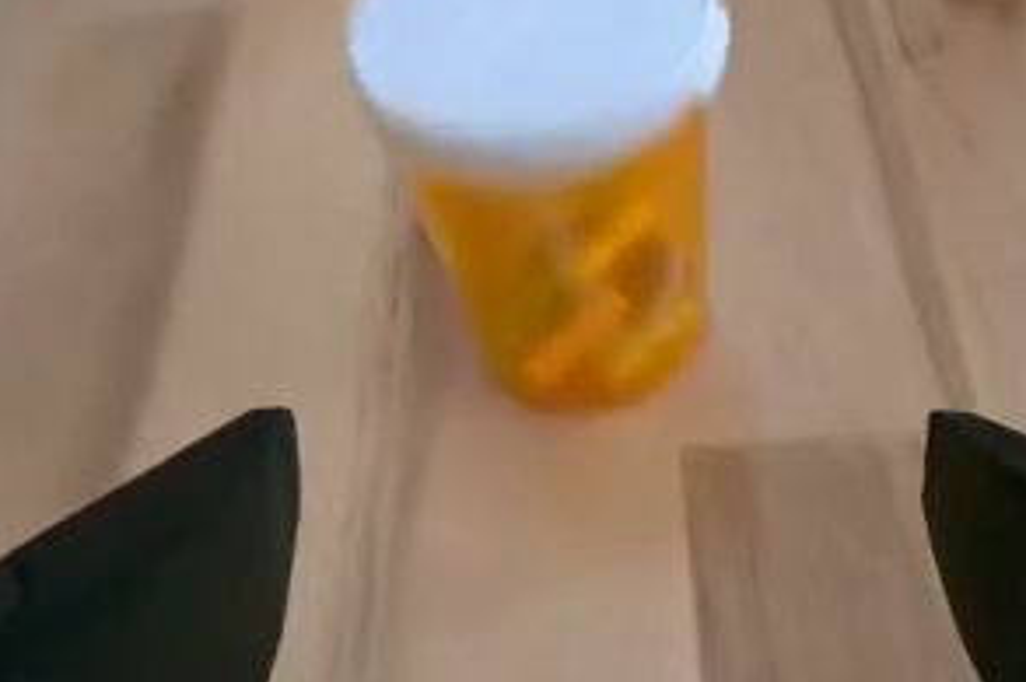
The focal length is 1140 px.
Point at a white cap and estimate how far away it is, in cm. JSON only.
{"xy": [537, 29], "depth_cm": 14.1}
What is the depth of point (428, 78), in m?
0.139
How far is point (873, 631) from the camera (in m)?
0.154
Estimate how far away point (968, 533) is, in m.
0.096
